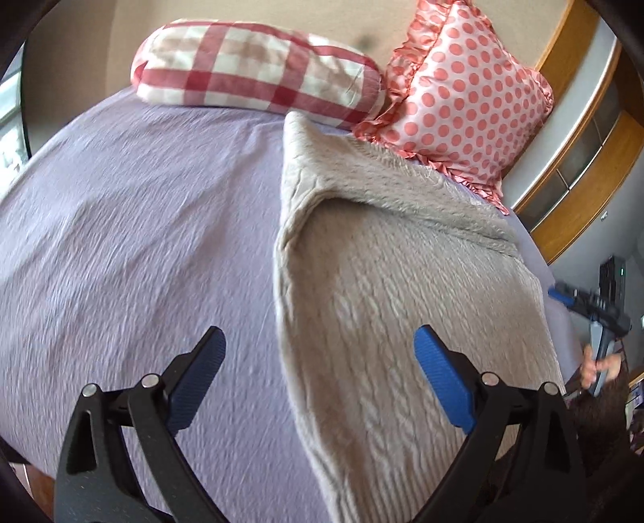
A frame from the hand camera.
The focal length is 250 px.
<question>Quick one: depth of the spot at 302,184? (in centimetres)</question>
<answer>Estimated at 21.5 centimetres.</answer>
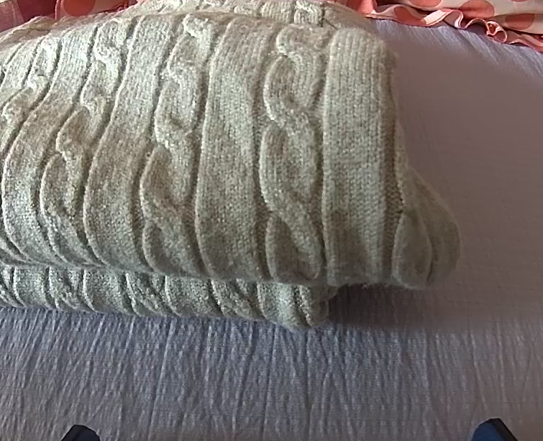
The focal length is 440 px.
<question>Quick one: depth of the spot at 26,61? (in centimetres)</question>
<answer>Estimated at 11.9 centimetres.</answer>
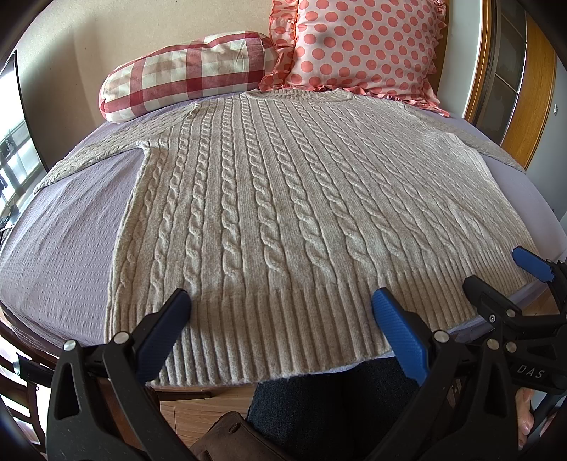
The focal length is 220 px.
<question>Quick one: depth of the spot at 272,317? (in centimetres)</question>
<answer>Estimated at 10.8 centimetres.</answer>
